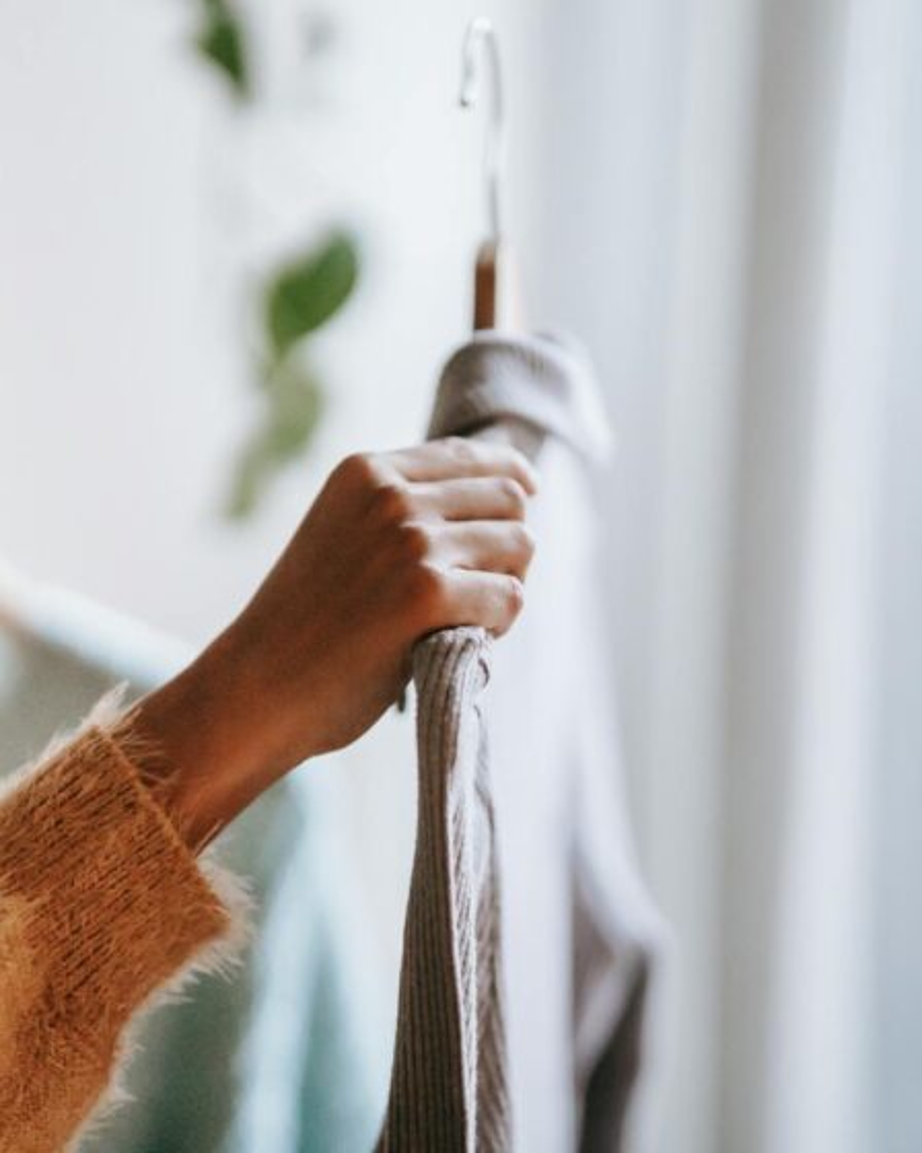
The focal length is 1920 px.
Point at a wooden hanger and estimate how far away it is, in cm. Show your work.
Position in the image: (494, 243)
Edges: (482, 17), (499, 326)
Apparent size = sqrt((499 - 482)^2 + (326 - 17)^2) = 309 px
True size: about 11.3 cm
Distance = focal length * true size / apparent size = 1920 * 11.3 / 309 = 70.2 cm
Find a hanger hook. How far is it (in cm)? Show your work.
Position in the image: (497, 118)
Edges: (478, 17), (497, 241)
Apparent size = sqrt((497 - 478)^2 + (241 - 17)^2) = 225 px
True size: about 8.4 cm
Distance = focal length * true size / apparent size = 1920 * 8.4 / 225 = 71.7 cm
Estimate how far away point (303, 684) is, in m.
0.60
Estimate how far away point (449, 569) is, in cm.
60.9
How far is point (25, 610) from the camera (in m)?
0.66
